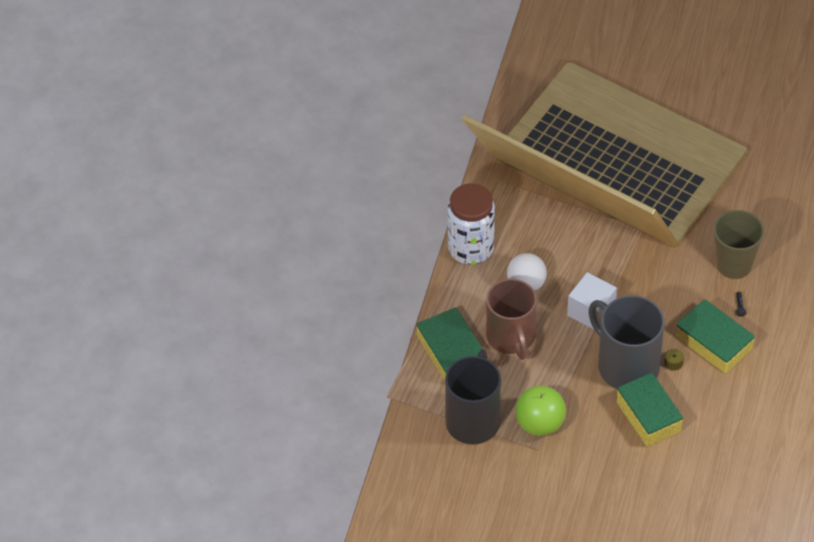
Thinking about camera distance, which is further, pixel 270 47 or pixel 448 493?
pixel 270 47

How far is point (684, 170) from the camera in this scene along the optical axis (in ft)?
14.265

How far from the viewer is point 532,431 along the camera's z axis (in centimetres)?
405.8

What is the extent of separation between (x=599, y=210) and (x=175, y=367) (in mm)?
933

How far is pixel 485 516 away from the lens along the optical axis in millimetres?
4015

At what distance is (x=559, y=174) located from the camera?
4.196 meters

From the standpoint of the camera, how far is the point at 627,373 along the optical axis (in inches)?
161.25

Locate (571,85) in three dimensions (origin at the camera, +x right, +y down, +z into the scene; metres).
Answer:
(0.249, -0.281, 4.448)

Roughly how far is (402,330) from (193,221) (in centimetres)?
43.2

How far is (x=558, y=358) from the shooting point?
163.97 inches

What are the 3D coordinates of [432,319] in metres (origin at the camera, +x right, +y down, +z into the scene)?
(0.037, 0.069, 4.172)

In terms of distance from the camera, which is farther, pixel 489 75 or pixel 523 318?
pixel 489 75

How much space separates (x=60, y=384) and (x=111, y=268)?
0.250 metres

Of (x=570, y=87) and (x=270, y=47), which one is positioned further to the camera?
(x=270, y=47)

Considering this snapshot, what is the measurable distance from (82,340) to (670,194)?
45.33 inches

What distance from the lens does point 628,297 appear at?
13.429 feet

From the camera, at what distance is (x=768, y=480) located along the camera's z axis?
4.043m
